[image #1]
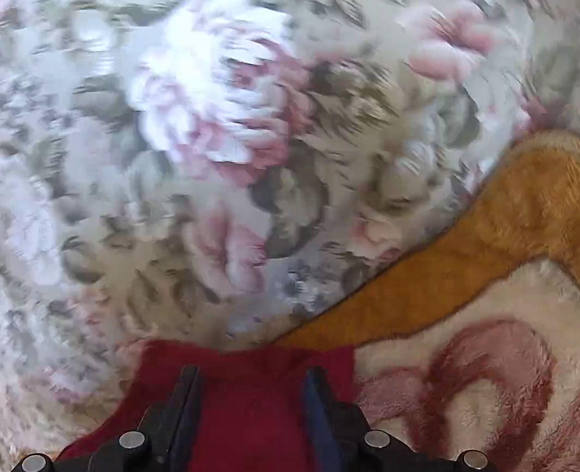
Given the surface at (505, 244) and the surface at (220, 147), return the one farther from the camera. The surface at (220, 147).
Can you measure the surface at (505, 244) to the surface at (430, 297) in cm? 5.8 cm.
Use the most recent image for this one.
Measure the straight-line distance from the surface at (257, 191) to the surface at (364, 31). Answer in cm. 12.5 cm.
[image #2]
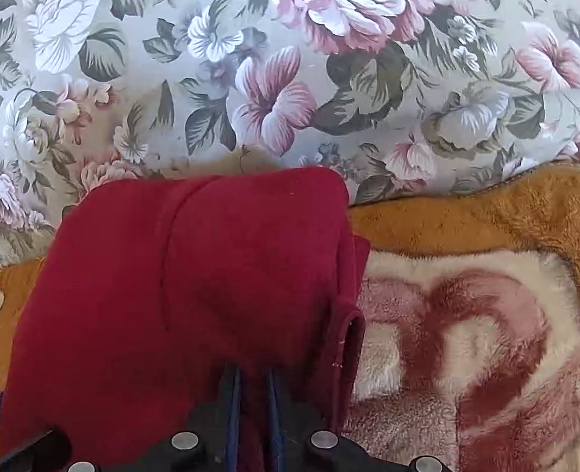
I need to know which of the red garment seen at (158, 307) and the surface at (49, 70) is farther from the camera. The surface at (49, 70).
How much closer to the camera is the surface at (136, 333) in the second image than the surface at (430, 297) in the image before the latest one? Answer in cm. 7.2 cm.
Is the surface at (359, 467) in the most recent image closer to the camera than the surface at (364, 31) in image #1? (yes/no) Yes.
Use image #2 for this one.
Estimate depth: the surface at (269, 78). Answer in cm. 20.4 cm.
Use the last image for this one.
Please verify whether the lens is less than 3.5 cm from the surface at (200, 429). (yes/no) No.
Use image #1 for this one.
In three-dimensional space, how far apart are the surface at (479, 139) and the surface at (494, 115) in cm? 2.1 cm.
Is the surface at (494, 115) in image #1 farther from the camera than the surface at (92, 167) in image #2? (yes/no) No.
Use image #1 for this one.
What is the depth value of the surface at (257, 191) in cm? 21.6 cm.
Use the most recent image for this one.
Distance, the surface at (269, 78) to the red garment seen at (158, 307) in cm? 16.0 cm.
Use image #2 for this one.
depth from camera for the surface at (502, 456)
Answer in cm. 10.4 cm.
